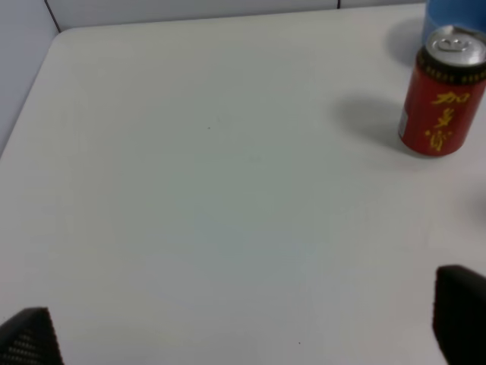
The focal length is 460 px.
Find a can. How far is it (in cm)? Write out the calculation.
Position in the image: (448, 83)
Edges: (429, 155), (462, 28)
Apparent span = sqrt((462 - 429)^2 + (155 - 28)^2) = 131 px
Physical span: about 12.5 cm
Depth = focal length * physical span / apparent span = 460 * 12.5 / 131 = 43.9 cm
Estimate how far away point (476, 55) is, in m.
0.40
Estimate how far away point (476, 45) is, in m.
0.40
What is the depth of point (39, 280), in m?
0.42
